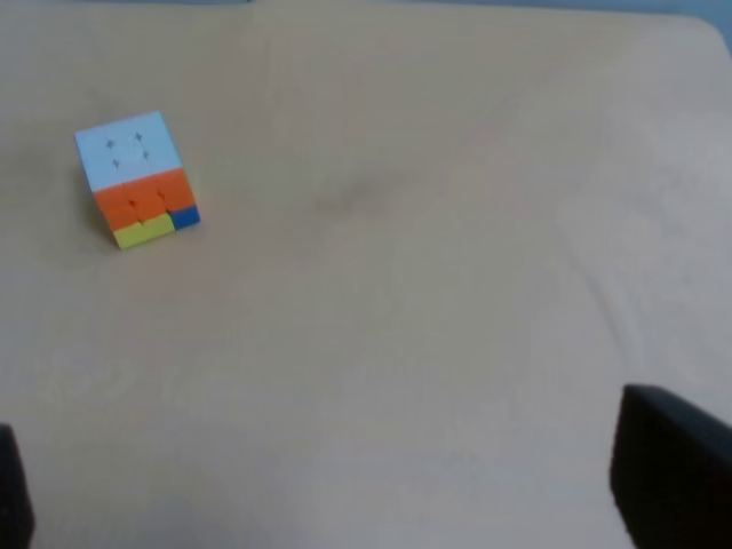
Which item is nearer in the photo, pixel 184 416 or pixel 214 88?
pixel 184 416

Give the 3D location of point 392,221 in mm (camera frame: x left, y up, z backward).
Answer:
(-14, 46, -477)

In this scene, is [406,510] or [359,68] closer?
[406,510]

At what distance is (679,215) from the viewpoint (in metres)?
0.488

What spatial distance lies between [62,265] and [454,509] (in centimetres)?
28.3

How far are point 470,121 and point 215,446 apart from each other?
30.8 centimetres

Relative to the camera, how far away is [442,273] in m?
0.453

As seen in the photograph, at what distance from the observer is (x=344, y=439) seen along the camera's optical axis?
15.16 inches

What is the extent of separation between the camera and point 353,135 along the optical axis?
524mm

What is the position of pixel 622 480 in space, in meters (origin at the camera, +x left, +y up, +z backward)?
(-0.041, -0.032, -0.117)

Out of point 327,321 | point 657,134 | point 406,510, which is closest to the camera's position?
point 406,510

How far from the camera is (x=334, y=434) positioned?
0.387 m

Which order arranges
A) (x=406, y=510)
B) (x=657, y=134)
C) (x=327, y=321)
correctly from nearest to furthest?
(x=406, y=510) < (x=327, y=321) < (x=657, y=134)

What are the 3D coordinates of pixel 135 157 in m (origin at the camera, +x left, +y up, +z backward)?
(0.144, 0.080, -0.429)

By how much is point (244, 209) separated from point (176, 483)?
0.628 ft

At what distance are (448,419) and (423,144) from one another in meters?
0.220

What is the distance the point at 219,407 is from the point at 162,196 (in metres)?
0.137

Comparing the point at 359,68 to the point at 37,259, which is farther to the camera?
the point at 359,68

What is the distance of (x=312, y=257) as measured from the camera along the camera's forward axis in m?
0.457

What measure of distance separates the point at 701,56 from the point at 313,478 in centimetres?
47.8

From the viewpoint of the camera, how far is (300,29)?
596mm

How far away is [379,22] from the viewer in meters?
0.605

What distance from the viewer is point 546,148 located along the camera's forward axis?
0.522m
